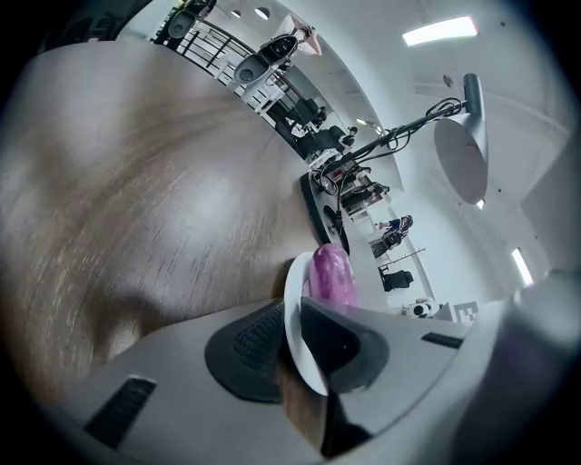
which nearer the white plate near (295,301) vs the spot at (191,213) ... spot at (191,213)
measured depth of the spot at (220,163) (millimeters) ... 127
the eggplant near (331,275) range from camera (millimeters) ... 127
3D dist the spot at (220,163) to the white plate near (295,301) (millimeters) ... 154
